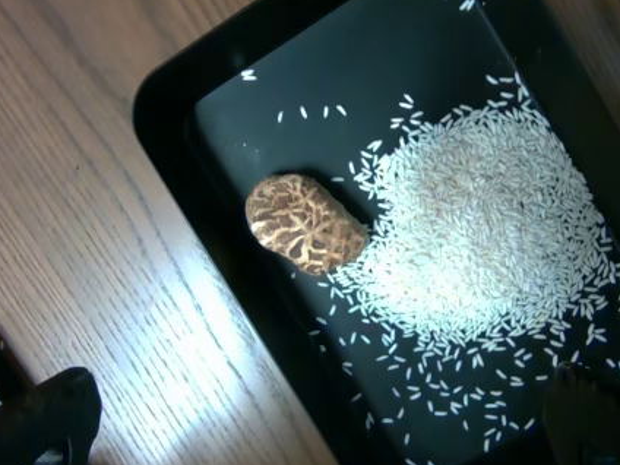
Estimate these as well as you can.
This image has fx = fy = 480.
how far do I still have to push forward to be even with the shallow black tray at [217, 142]
I need it in millimetres. Answer: Around 182 mm.
quick check: the shallow black tray at [217, 142] left or right of the tool tip Answer: Left.
